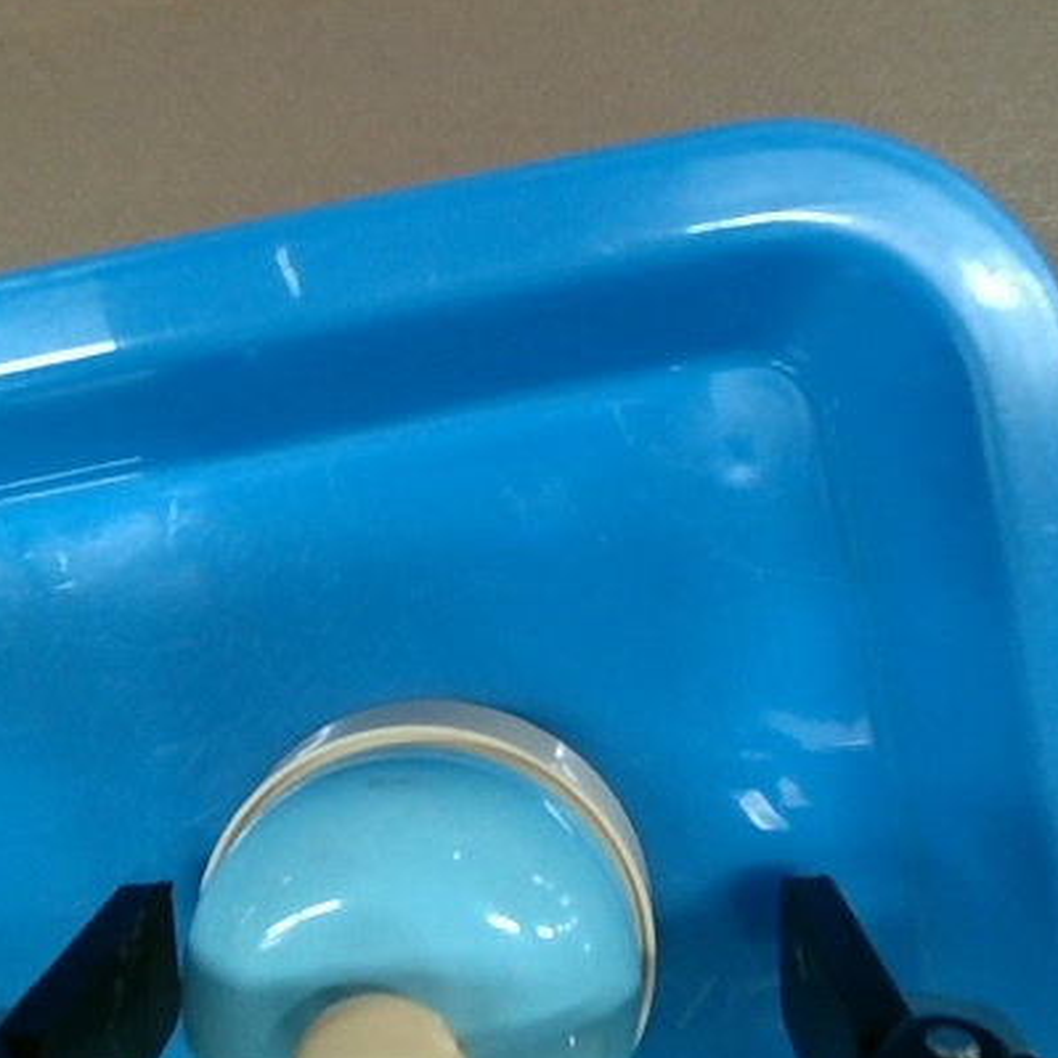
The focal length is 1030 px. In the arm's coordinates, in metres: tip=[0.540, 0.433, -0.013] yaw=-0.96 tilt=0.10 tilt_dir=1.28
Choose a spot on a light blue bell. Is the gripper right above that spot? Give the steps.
Light blue bell: at (425, 945)
Going straight down, the gripper lands at: (477, 897)
Offset right in the picture: about 0.000 m
Offset up in the picture: about 0.014 m (as if seen from straight overhead; perspective puts the point's pixel below the landing spot)
Picture right, in the arm's axes = (cos(yaw), sin(yaw)) = (cos(-0.96), sin(-0.96)) = (0.574, -0.819)
Picture up, in the arm's axes = (-sin(yaw), cos(yaw)) = (0.819, 0.574)
Move = offset right * picture right + offset up * picture up = 0.000 * (0.574, -0.819) + 0.014 * (0.819, 0.574) = (0.011, 0.008) m
New position = tip + move = (0.540, 0.433) + (0.011, 0.008) = (0.551, 0.441) m
Length of the move = sqrt(0.011^2 + 0.008^2) = 0.014 m
Lined up (within 0.02 m)? 0.014 < 0.02, so yes
